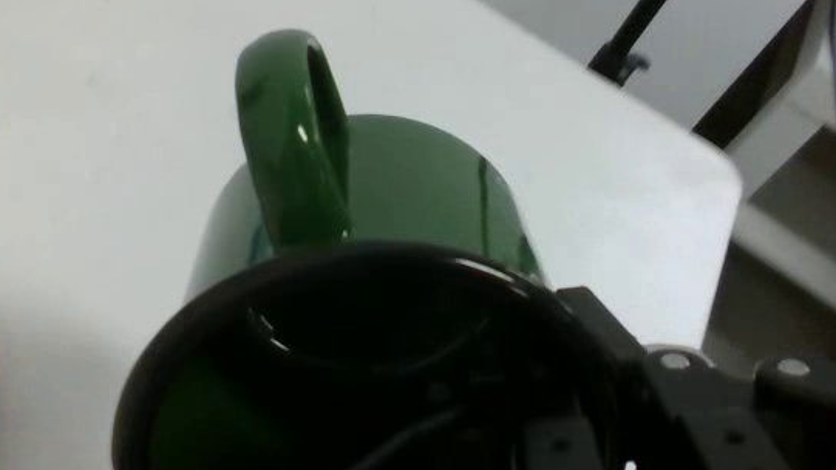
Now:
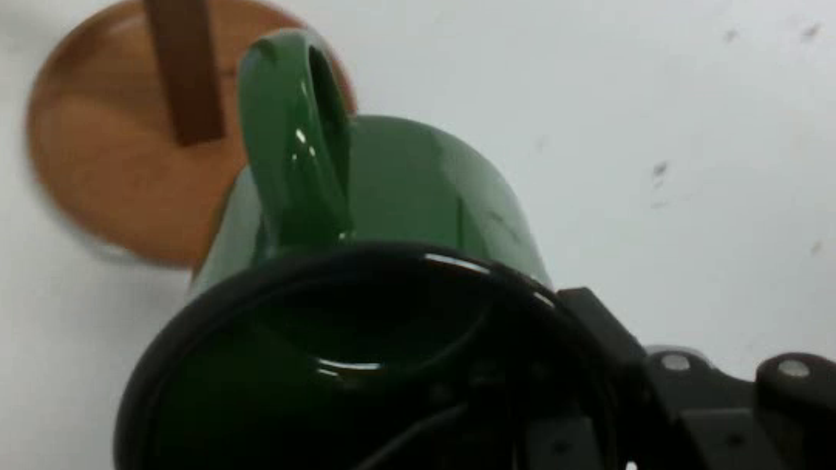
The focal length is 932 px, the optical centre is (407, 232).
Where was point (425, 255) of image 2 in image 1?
moved
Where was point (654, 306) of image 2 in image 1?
out of view
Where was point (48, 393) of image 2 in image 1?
out of view
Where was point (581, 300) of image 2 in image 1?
on the gripper
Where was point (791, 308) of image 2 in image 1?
out of view
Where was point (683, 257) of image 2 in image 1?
out of view
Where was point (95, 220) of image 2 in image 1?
out of view
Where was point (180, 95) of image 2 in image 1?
out of view
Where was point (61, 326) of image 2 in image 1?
out of view
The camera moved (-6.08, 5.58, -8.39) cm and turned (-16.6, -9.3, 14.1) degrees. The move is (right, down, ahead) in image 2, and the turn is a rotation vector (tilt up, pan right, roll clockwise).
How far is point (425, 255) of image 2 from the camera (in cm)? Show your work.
Same point in image 1: it moved, so can't triangulate
Estimated depth ≈ 14.2 cm
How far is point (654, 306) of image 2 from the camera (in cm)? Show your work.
Same point in image 1: out of view, so can't triangulate
Estimated depth ≈ 44.4 cm
